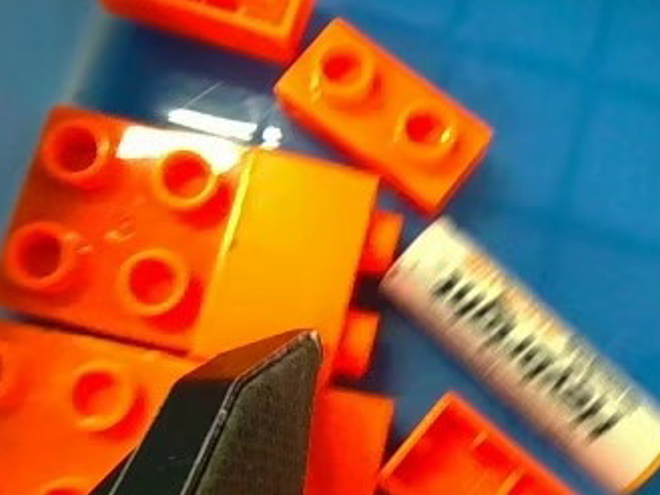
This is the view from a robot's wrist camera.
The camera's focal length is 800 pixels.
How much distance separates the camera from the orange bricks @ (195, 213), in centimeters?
11.2 centimeters
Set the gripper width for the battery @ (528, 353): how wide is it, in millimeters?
15 millimeters
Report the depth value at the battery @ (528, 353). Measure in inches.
4.6 inches
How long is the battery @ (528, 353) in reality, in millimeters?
49 millimeters
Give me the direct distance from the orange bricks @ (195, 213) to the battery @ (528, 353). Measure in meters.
0.052 meters
